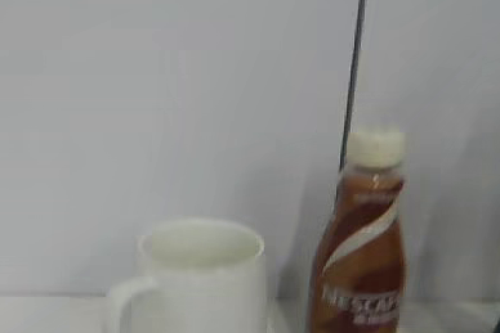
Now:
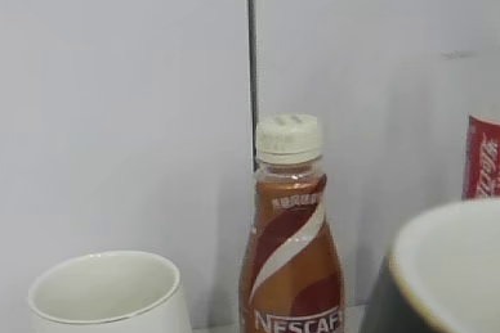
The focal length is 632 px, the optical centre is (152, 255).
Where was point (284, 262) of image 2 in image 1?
[355, 247]
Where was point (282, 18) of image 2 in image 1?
[388, 39]
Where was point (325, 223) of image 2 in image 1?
[396, 219]
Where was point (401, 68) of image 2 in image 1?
[488, 96]
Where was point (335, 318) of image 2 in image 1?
[393, 301]
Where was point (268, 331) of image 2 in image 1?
[333, 302]
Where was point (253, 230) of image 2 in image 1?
[332, 218]
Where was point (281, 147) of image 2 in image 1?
[368, 151]
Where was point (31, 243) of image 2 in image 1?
[139, 204]
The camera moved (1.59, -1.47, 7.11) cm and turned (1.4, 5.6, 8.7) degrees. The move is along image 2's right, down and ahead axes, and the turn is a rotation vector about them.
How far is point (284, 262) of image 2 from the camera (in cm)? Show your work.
In image 1: (355, 247)
Lens distortion: small
Corrected for the turn = (355, 247) rotated by (-1.4, -5.6, -8.7) degrees = (287, 237)
Disparity in y = 237 - 262 = -25 px
Pixels from centre = 237 - 255 = -18 px
Depth = (focal length * move down - pixels from centre * move ahead) / disparity = (632 * (-1.47) - (-18) * 7.11) / (-25) = (-929.04 - (-127.98)) / (-25) = -801.06 / (-25) = 32.0 cm
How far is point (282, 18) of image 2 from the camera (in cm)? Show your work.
In image 1: (388, 39)
Lens distortion: small
Corrected for the turn = (388, 39) rotated by (-1.4, -5.6, -8.7) degrees = (286, 35)
Disparity in y = 35 - 18 = 17 px
Pixels from centre = 35 - 255 = -220 px
Depth = (focal length * move down - pixels from centre * move ahead) / disparity = (632 * (-1.47) - (-220) * 7.11) / 17 = (-929.04 - (-1564.2)) / 17 = 635.16 / 17 = 37.4 cm
